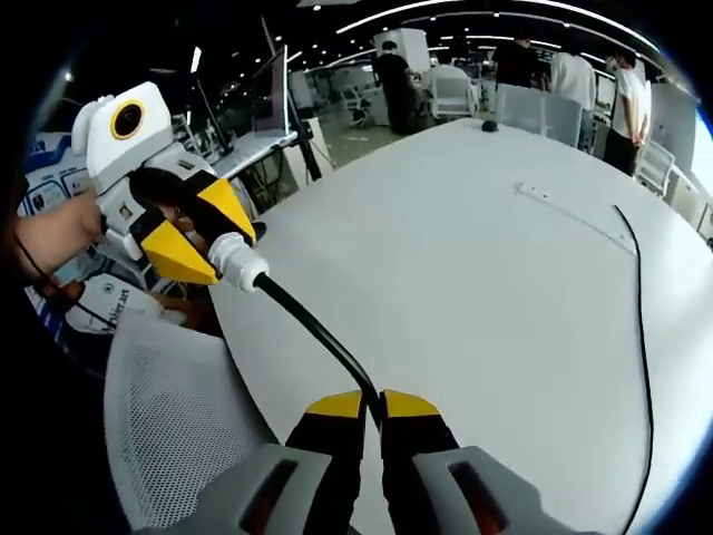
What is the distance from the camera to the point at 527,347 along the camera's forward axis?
20.4 cm

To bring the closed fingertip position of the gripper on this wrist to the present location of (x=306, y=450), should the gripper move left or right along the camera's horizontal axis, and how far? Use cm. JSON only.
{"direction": "left", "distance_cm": 2.2}

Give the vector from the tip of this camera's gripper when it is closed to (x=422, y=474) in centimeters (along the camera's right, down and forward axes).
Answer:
(1.1, -1.0, -8.1)

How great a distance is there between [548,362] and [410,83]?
12.388 ft

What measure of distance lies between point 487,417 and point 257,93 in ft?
3.01

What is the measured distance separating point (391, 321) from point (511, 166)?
51.8 centimetres

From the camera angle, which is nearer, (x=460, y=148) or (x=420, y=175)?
(x=420, y=175)

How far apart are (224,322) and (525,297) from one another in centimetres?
43.6

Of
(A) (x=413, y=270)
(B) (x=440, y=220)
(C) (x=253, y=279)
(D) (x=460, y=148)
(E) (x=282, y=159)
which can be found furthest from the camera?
(E) (x=282, y=159)

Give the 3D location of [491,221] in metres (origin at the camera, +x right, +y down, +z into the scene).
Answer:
(0.211, -0.093, 0.346)

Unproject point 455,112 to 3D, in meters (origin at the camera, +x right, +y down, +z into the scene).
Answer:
(1.064, -1.958, 2.149)

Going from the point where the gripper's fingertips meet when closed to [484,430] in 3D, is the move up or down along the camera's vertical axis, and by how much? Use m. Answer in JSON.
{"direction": "down", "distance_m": 0.081}

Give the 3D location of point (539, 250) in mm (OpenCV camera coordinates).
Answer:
(263, -40, 284)

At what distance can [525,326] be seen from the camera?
0.22 m

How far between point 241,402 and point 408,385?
211mm

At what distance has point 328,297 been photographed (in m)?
0.31

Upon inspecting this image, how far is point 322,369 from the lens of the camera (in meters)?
0.25

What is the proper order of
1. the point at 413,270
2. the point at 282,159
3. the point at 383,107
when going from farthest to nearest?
the point at 383,107, the point at 282,159, the point at 413,270

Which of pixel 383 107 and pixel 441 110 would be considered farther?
pixel 383 107

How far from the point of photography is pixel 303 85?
12.318 ft

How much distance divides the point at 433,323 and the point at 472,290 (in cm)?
6.8

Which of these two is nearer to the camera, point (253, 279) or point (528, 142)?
point (253, 279)

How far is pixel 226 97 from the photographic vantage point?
10.331 feet

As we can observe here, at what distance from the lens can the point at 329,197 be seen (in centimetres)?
50.5

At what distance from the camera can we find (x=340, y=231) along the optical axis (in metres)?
0.41

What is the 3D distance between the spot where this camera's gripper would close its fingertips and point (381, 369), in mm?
113

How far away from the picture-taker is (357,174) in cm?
56.3
